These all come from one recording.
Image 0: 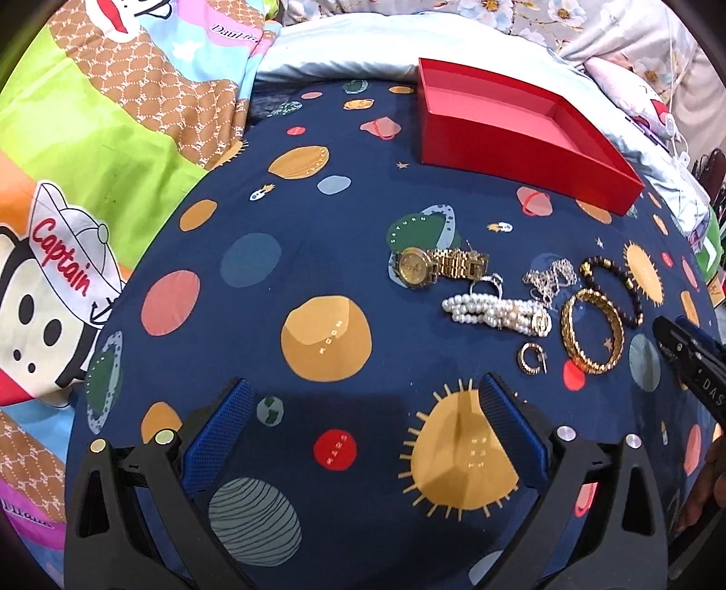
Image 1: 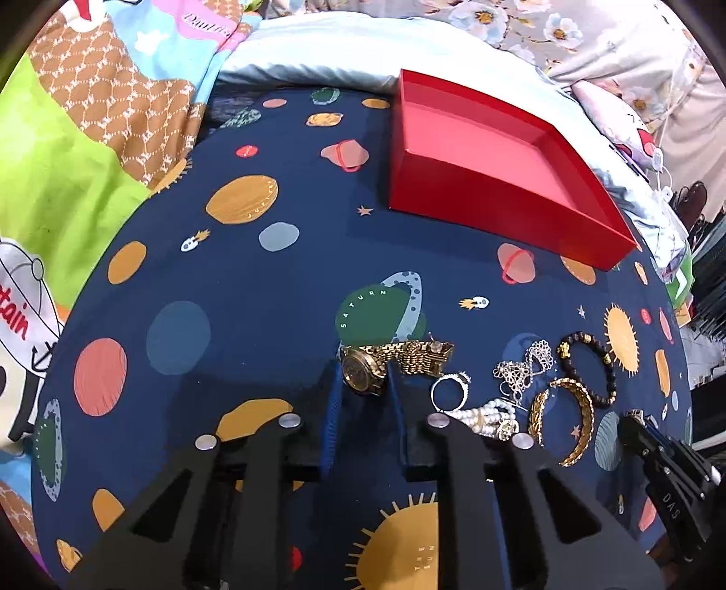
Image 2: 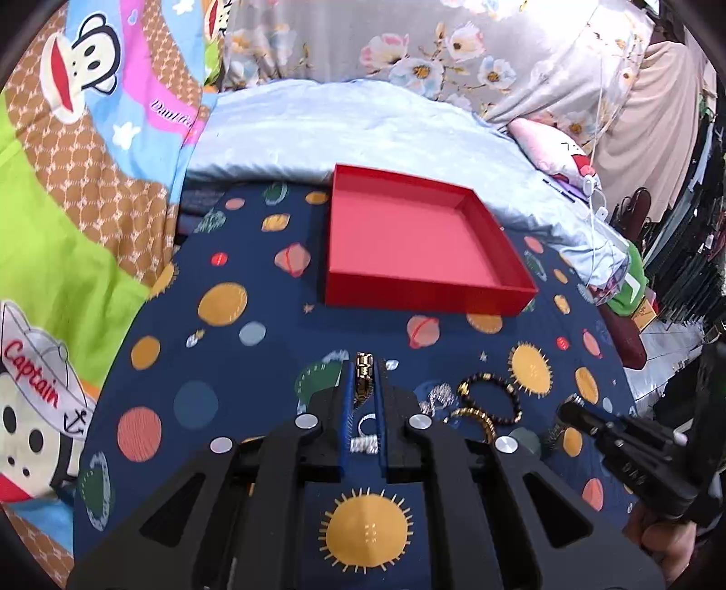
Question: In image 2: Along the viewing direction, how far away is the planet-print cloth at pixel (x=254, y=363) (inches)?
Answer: 8.7

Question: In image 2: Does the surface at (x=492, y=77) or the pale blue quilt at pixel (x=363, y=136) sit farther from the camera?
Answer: surface at (x=492, y=77)

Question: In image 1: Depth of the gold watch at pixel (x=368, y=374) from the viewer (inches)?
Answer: 4.8

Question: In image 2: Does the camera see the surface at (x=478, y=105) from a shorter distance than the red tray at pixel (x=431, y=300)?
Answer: no

